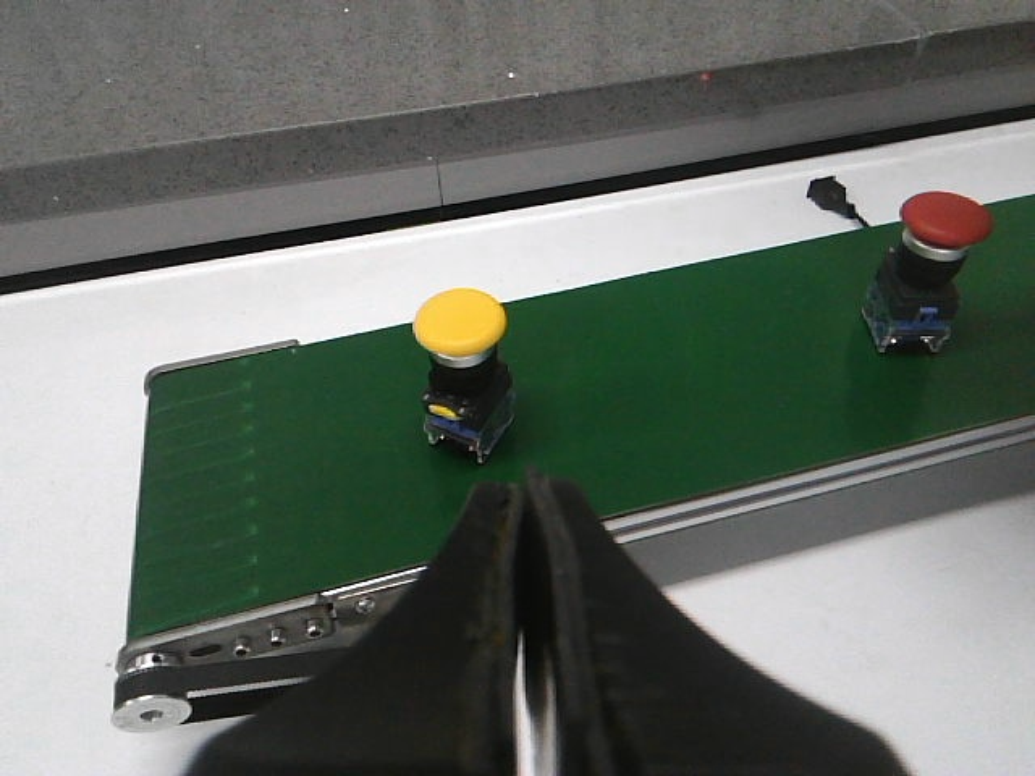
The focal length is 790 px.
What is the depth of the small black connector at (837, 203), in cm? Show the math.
True size ≈ 4.3 cm
Opposite edges: (813, 179), (853, 219)
Size in pixels = √((853 − 813)² + (219 − 179)²) = 57 px
Distance from the camera = focal length × true size ÷ size in pixels = 790 × 4.3 ÷ 57 = 59.6 cm
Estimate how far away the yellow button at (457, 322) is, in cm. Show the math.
True size ≈ 3.7 cm
Opposite edges: (414, 322), (505, 322)
Size in pixels = 505 − 414 = 91 px
Distance from the camera = focal length × true size ÷ size in pixels = 790 × 3.7 ÷ 91 = 32.1 cm
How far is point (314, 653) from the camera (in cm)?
32.3
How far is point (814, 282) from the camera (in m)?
0.442
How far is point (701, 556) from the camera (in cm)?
38.0
